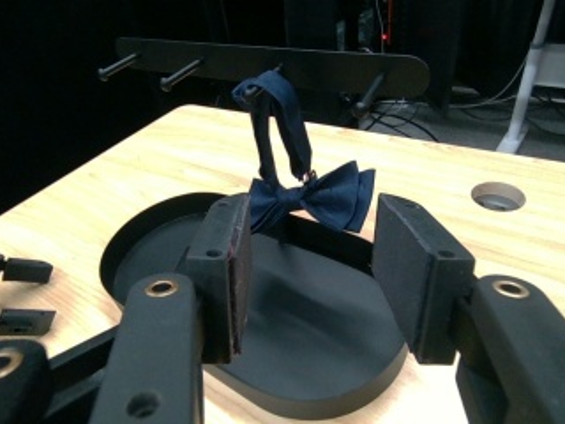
Distance between the spot at pixel (389, 371) and the black oval tray located at (323, 352) please
Use inches. Round it. Tell me briefly. -> Just about 2 inches.
Tell me which of the black oval tray located at (323, 352) and the spot at pixel (378, 43) is more distant from the lens. Tell me briefly. -> The spot at pixel (378, 43), by depth.
The spot at pixel (92, 237) is how far from the camera? Use inches. Round it. Answer in a sentence. -> I'd estimate 17 inches.
Estimate the extra distance from the camera to the spot at pixel (320, 37) compared with the spot at pixel (415, 257). Use inches. Round it. Tell me briefly. -> Around 57 inches deeper.
Compute the norm of the vector from the black rack located at (262, 60) to the spot at pixel (57, 380). Use inches. Round it. Tell me briefly. -> About 9 inches, straight-line.
